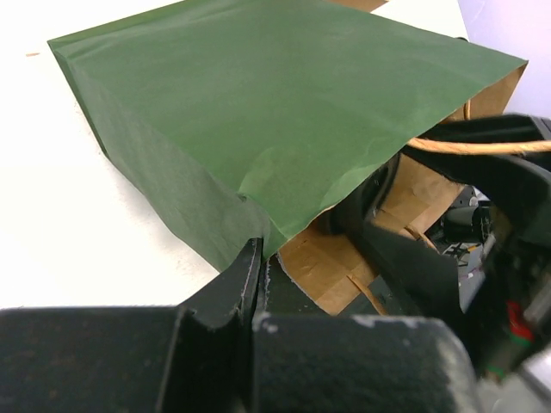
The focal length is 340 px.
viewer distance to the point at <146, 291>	348 mm.
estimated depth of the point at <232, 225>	151 mm.
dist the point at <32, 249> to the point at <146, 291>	110 mm.
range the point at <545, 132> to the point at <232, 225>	160 mm.
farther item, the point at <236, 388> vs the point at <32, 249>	The point at <32, 249>.
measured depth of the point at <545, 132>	165 mm.
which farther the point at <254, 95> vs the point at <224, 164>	The point at <254, 95>.
